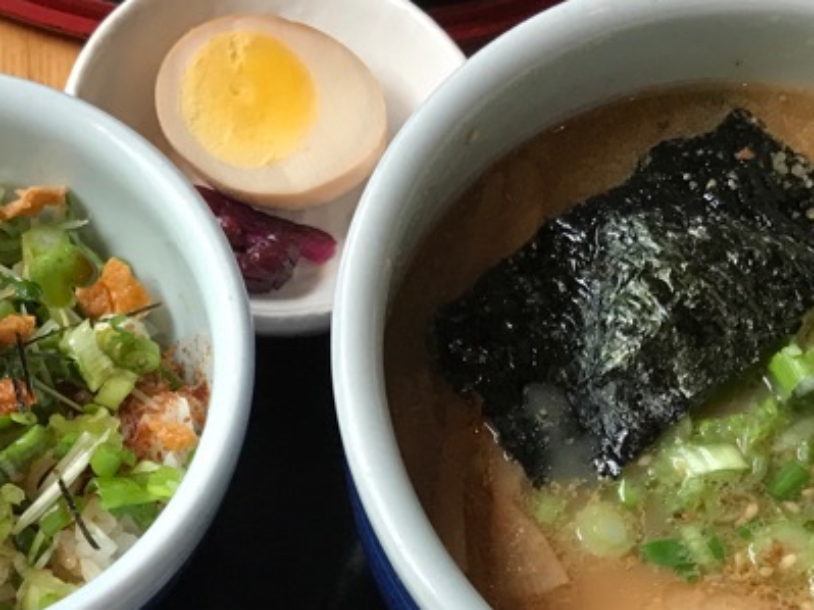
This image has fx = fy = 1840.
Q1. Which is nearest the camera out of pixel (27, 109) and the halved boiled egg at pixel (270, 111)?
A1. pixel (27, 109)

Q2. How far is pixel (694, 411) from where the picture was taken?
A2. 35.2 cm

Q3. How distant is the halved boiled egg at pixel (270, 111) from pixel (27, 109)?
A3. 7.7 cm

